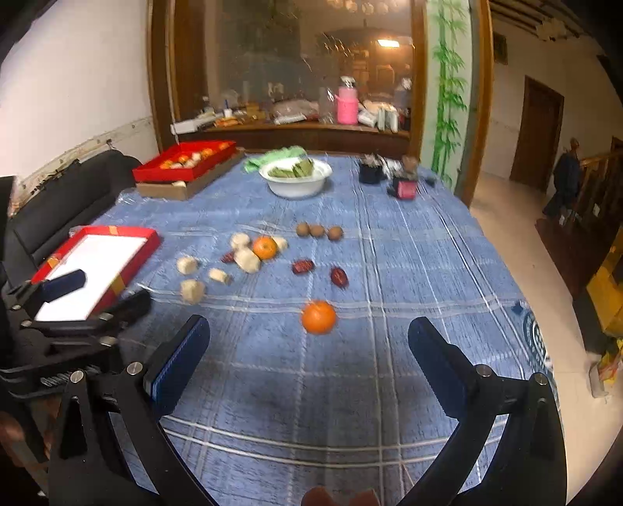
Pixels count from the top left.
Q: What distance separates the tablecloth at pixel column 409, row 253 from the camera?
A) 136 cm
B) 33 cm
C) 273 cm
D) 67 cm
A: B)
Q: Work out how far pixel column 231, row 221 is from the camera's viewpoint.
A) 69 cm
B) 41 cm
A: B)
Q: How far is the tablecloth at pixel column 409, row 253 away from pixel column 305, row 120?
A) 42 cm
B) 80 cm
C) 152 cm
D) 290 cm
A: B)
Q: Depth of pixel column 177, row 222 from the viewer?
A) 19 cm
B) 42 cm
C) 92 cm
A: B)
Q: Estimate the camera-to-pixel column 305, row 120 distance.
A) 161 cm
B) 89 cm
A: B)
